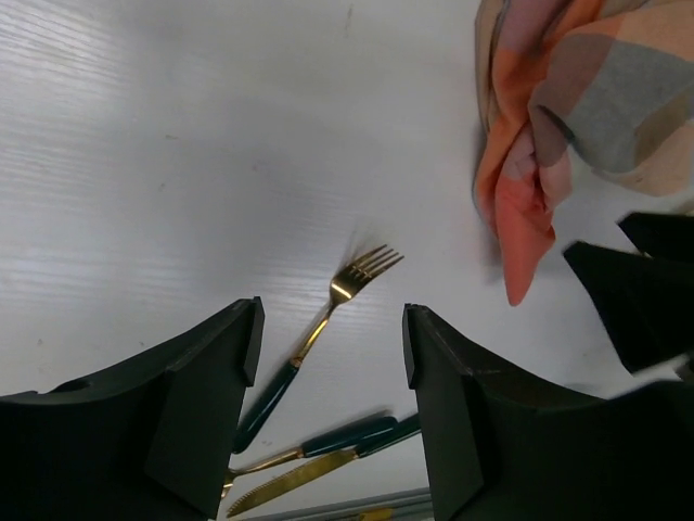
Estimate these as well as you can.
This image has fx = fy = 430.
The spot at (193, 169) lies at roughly 226 mm from the camera.
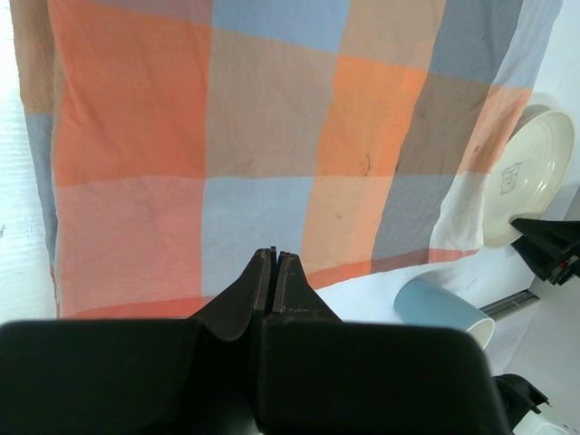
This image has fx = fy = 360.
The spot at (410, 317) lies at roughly 471 mm from the camera.
